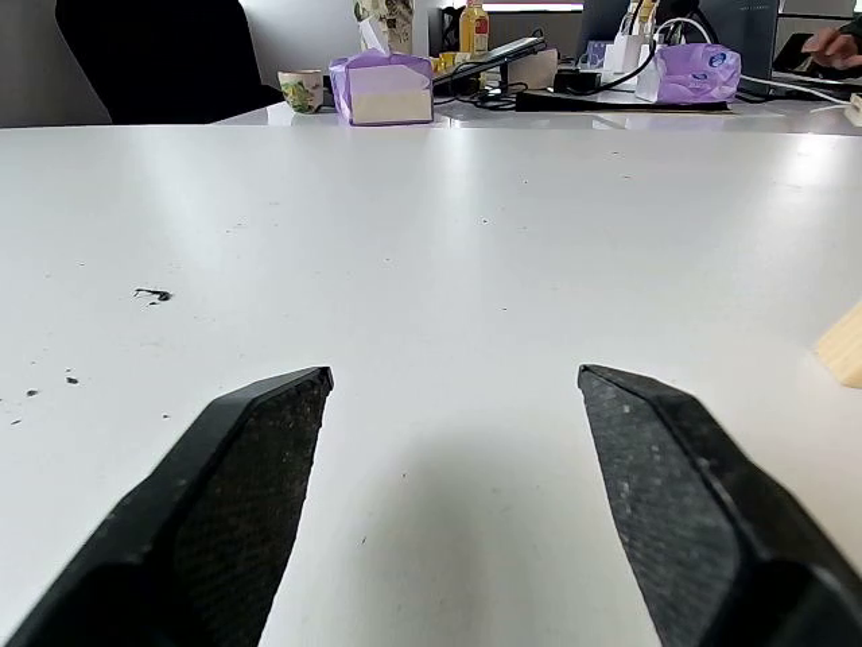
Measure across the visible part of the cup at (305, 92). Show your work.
Real span ≈ 5.6 cm
Opposite edges: (283, 92), (322, 92)
Span in the image = 322 − 283 = 39 px
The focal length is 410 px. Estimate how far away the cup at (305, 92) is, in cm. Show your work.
Depth = focal length × real span ÷ span in the image = 410 × 5.6 ÷ 39 = 58.9 cm
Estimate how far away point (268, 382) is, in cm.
8.5
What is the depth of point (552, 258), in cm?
20.7
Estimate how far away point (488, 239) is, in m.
0.226
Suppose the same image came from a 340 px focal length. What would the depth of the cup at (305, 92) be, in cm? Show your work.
Depth = focal length × real span ÷ span in the image = 340 × 5.6 ÷ 39 = 48.8 cm
